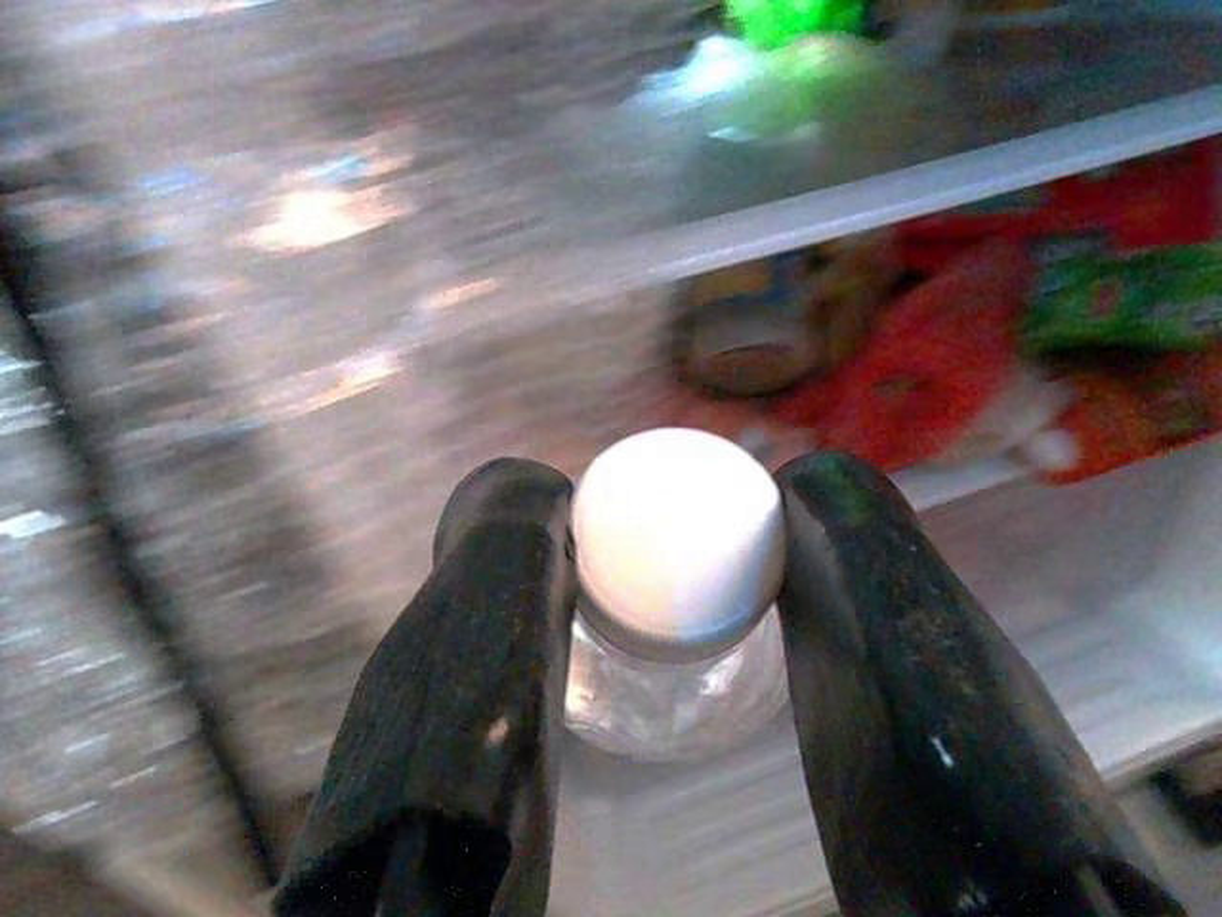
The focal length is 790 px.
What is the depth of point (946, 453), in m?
0.484
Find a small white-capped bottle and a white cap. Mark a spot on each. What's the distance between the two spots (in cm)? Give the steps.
Small white-capped bottle: pixel (676, 663), depth: about 9.2 cm
White cap: pixel (676, 511), depth: about 8.9 cm
Gap in the image plane: about 1.8 cm
Depth gap = 9.2 - 8.9 = 0.3 cm
Straight-line distance = sqrt(gap in the image plane^2 + depth gap^2) = sqrt(1.8^2 + 0.3^2) = 1.8 cm
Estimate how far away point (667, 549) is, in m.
0.088
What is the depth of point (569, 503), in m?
0.093
